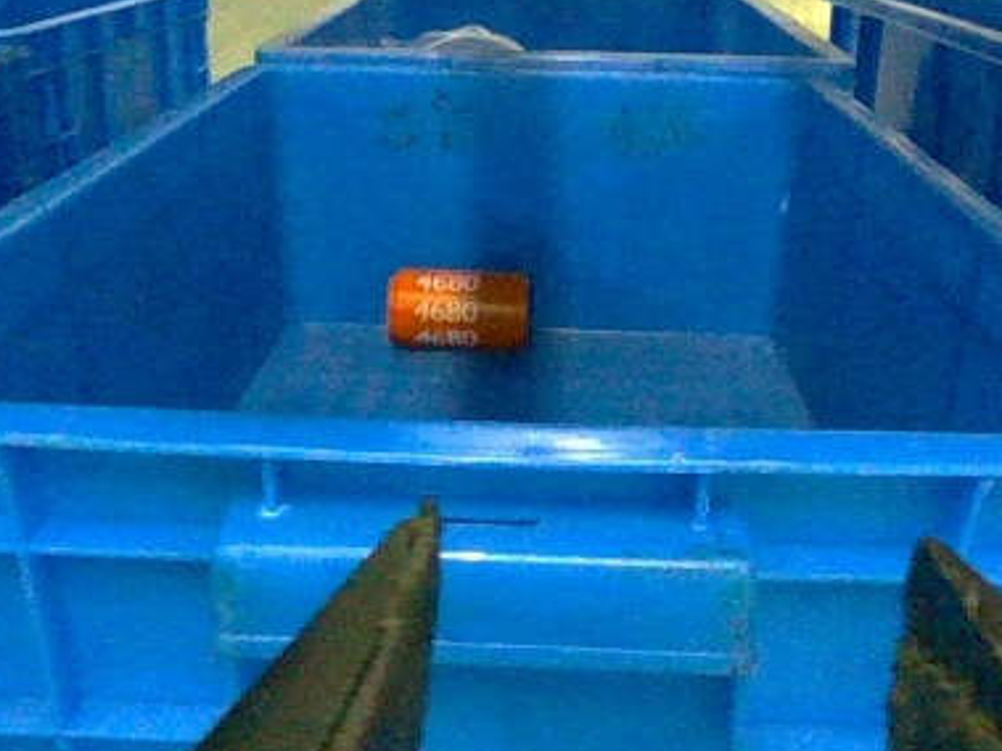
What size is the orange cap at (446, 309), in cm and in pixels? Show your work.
True size ≈ 8.0 cm
Edges: (389, 307), (529, 312)
Apparent size = √((529 − 389)² + (312 − 307)²) = 140 px
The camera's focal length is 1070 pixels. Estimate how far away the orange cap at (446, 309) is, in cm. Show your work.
Depth = focal length × true size ÷ apparent size = 1070 × 8.0 ÷ 140 = 61.1 cm
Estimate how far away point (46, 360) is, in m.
0.34
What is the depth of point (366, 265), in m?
0.63
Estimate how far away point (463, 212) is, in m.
0.62
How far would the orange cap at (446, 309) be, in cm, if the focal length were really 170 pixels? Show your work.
Depth = focal length × true size ÷ apparent size = 170 × 8.0 ÷ 140 = 9.7 cm
